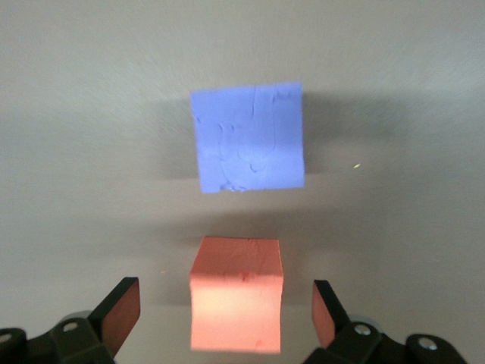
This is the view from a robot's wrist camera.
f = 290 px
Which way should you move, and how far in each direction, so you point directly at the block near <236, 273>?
Right: 0.5 centimeters / up: 0.1 centimeters
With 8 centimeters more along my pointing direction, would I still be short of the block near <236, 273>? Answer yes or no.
No
